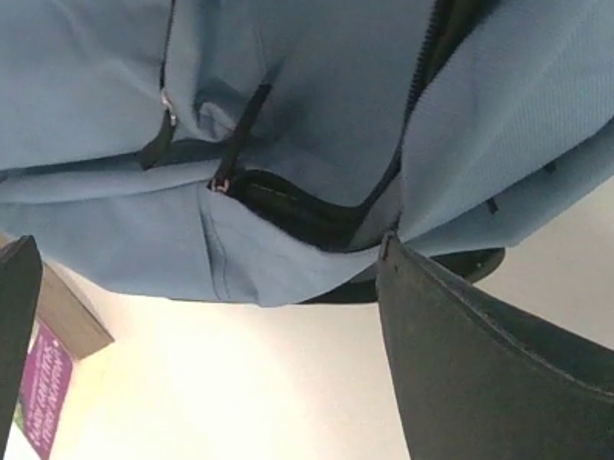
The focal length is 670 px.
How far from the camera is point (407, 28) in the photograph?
0.868 feet

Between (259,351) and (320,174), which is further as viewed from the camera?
(259,351)

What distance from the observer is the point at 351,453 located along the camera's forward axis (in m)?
0.35

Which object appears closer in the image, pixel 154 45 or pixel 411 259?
pixel 411 259

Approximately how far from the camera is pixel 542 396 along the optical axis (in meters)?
0.08

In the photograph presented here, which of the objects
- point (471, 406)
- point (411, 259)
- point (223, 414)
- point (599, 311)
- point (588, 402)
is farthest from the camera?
point (223, 414)

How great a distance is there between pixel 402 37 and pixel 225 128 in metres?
0.09

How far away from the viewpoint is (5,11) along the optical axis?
0.34 meters

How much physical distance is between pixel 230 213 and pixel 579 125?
137 mm

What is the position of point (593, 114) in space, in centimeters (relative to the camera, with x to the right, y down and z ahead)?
(8.9, -3.7, 21.9)

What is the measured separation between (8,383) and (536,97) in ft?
0.51

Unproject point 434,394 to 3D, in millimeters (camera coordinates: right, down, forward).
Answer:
(21, 27, 118)

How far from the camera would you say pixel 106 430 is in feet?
1.53

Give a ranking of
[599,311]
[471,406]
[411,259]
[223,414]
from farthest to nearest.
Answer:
[223,414] → [599,311] → [411,259] → [471,406]

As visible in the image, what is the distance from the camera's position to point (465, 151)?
17.8 centimetres

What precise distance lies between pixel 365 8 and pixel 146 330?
0.25 m

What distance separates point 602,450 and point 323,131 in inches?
8.99

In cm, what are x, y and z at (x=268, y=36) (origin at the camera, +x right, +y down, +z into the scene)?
(-1.8, -8.6, 29.0)

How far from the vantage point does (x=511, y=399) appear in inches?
3.55

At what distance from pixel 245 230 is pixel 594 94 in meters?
0.14

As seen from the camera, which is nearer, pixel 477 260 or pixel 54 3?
pixel 477 260

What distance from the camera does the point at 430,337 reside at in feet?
0.39

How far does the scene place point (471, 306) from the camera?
110 mm
